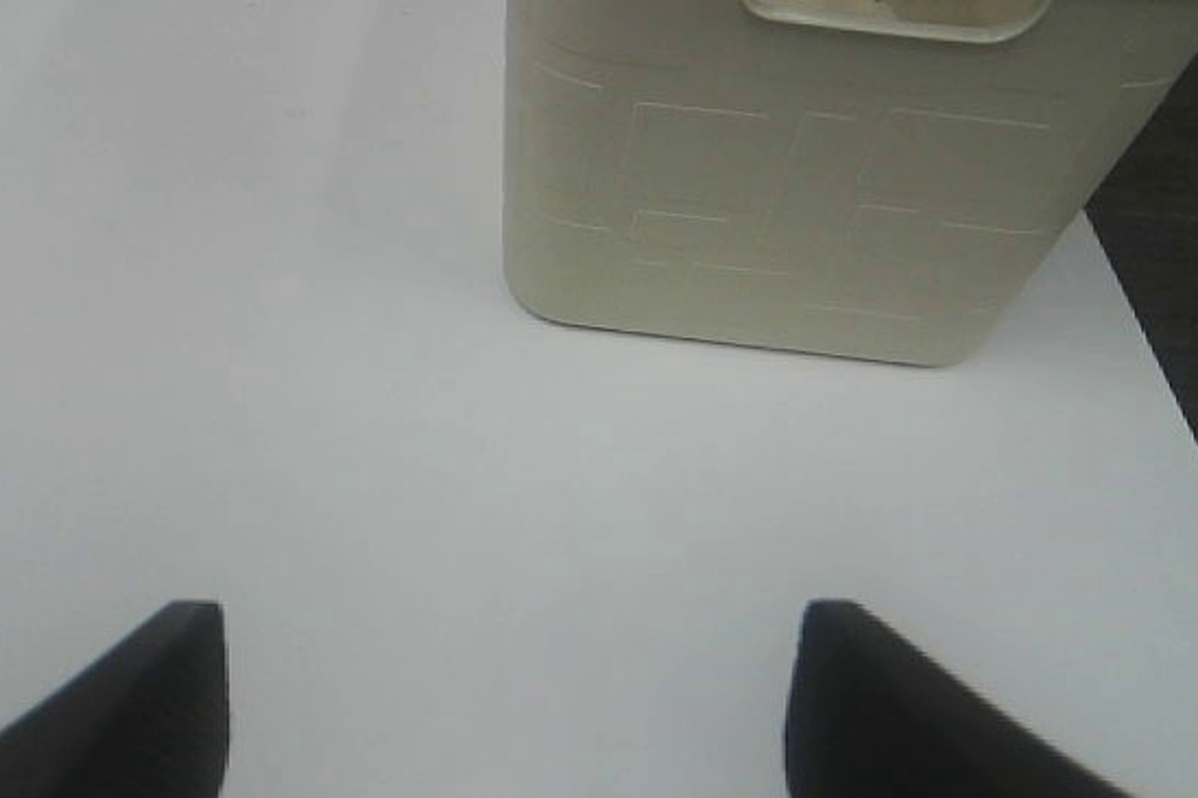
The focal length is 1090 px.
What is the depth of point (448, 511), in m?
0.417
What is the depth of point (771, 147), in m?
0.374
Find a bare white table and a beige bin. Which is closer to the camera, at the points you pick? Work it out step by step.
Bare white table: at (249, 349), depth ≈ 45.8 cm
Beige bin: at (793, 155), depth ≈ 37.6 cm
Compare the depths: 37.6 < 45.8
Closer to the camera: beige bin
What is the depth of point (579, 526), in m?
0.416
